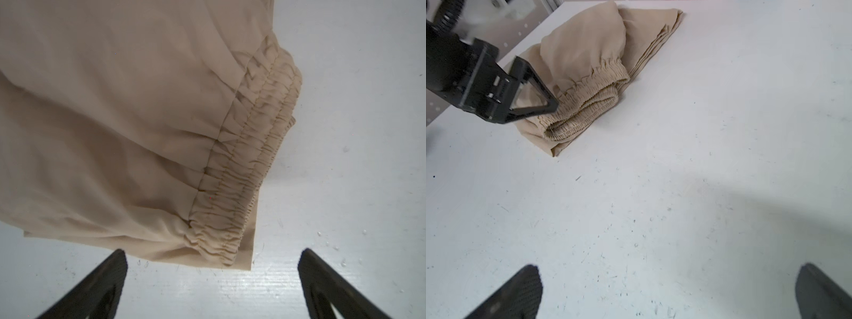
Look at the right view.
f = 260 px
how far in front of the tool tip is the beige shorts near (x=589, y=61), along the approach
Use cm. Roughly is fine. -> 39cm
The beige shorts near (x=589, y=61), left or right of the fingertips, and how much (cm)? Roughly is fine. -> Left: 13cm
